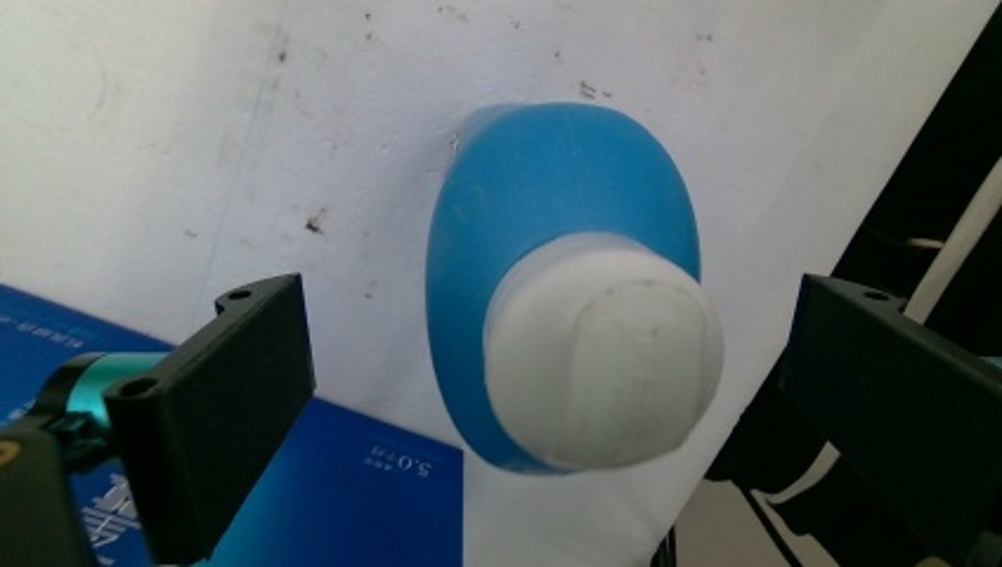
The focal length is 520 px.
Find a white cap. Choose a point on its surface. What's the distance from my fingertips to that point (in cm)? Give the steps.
Where the fingertips would meet: at (544, 317), depth ~ 11.4 cm
White cap: at (603, 336), depth ~ 5.9 cm
Forward = object depth - fingertip depth = 5.9 - 11.4 = -5.5 cm
Right of the fingertips ~ 0.2 cm
Down from the fingertips ~ -0.1 cm
Total distance = sqrt(forward**2 + right**2 + down**2) = sqrt((-5.5)**2 + 0.2**2 + (-0.1)**2) = 5.5 cm
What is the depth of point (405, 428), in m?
0.282
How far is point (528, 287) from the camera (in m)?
0.068
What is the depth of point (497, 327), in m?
0.071
